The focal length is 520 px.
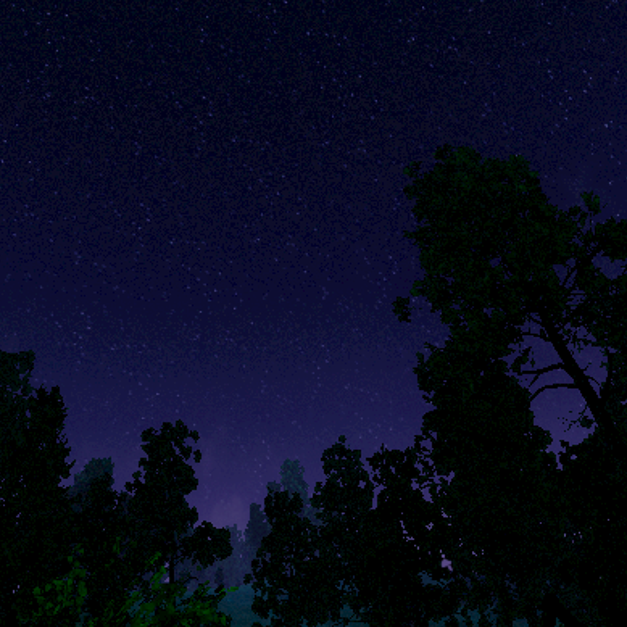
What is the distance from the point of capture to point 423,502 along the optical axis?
44.1 m

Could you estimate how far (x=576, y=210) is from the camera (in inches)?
1685

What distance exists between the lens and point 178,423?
55.8 metres

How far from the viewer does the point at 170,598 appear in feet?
54.6

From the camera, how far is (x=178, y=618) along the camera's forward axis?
55.3 ft
